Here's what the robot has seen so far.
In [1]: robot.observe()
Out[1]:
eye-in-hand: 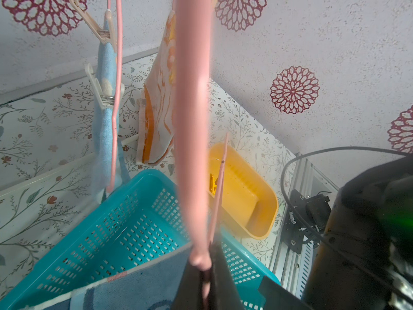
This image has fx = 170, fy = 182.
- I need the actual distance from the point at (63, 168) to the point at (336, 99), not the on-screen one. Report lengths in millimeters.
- 823 millimeters
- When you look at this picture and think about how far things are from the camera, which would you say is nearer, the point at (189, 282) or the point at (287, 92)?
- The point at (189, 282)
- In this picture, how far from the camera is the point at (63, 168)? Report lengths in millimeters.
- 363 millimeters
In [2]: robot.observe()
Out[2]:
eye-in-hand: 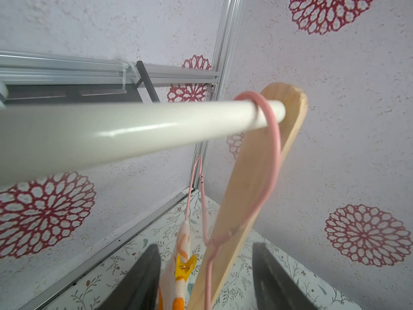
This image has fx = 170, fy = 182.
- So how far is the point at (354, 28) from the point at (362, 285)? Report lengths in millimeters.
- 618 millimeters
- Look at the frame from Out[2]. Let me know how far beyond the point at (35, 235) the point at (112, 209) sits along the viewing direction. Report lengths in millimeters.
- 123 millimeters
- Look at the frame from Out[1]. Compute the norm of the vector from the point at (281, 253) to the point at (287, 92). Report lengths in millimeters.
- 541 millimeters
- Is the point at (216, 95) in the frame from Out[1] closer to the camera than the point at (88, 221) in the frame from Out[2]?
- Nope
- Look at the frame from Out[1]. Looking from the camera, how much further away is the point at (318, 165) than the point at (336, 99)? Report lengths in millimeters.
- 162 millimeters
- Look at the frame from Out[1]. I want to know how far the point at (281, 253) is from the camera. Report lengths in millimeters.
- 487 millimeters
